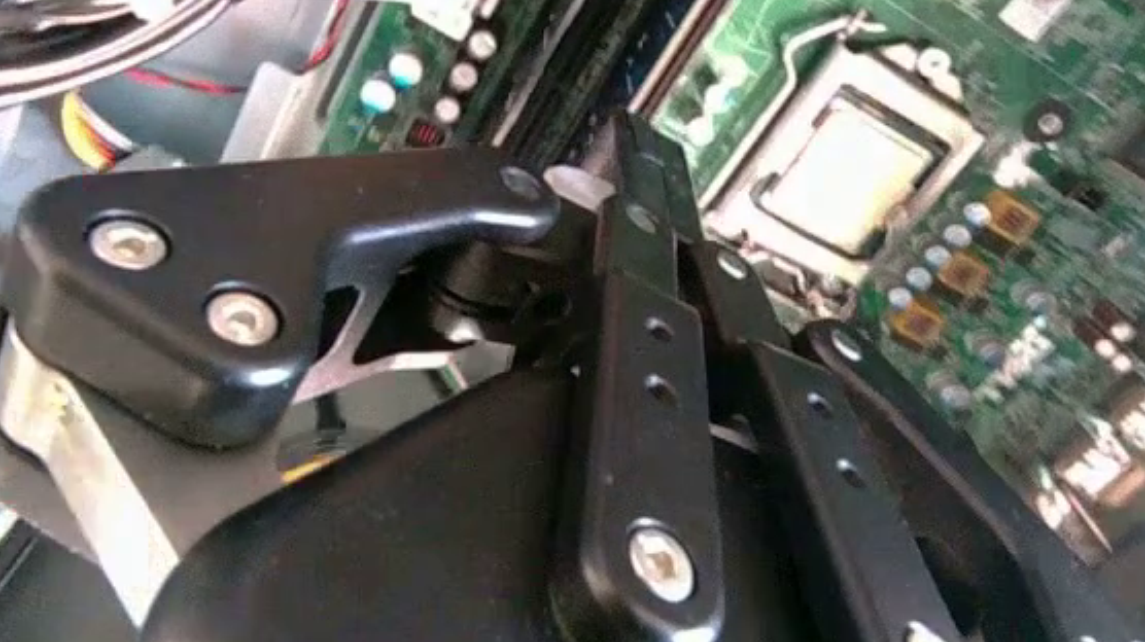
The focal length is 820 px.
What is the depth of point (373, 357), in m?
0.107
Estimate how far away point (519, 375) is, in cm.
8.9
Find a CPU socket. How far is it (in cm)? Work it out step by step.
Position in the image: (849, 157)
Edge pixels: (770, 257), (912, 80)
Size in pixels = sqrt((912 - 770)^2 + (257 - 80)^2) = 227 px
Real size: about 5.6 cm
Distance from the camera = focal length * real size / size in pixels = 820 * 5.6 / 227 = 20.2 cm
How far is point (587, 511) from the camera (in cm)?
6.7
